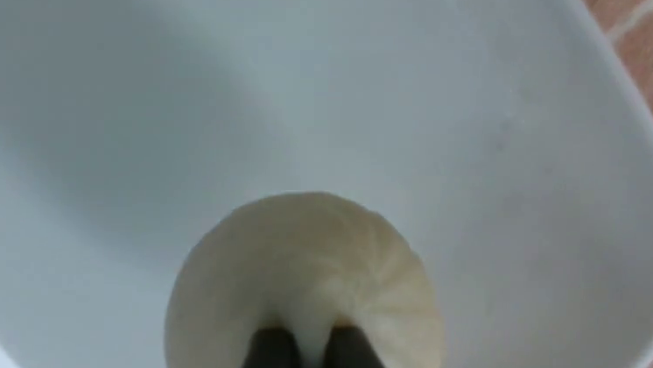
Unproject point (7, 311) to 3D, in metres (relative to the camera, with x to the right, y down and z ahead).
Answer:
(-0.078, 0.031, 0.189)

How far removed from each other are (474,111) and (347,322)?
0.257 feet

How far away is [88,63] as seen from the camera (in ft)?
0.599

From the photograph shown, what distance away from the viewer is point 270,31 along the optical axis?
0.591ft

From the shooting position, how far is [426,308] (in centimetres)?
12.7

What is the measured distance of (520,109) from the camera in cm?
17.4

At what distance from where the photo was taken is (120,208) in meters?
0.185

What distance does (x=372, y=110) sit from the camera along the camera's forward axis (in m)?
0.181

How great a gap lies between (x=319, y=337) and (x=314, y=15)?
9.0 cm

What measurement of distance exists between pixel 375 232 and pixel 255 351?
3.0cm

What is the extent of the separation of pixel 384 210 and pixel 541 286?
3.8 centimetres

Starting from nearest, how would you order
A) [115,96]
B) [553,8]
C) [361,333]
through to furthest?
[361,333], [553,8], [115,96]

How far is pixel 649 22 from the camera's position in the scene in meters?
0.183

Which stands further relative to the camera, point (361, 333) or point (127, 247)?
point (127, 247)

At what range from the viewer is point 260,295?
0.381ft

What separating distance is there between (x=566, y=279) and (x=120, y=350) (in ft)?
0.341

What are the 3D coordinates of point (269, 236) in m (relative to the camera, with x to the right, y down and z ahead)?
(-0.009, 0.008, 0.121)

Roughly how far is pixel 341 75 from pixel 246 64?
0.022 meters

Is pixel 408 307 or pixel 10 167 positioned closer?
pixel 408 307

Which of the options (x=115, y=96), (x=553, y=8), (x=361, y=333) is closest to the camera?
(x=361, y=333)

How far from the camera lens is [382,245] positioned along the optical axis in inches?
4.91

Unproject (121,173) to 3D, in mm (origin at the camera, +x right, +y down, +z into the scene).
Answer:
(-48, -3, 184)
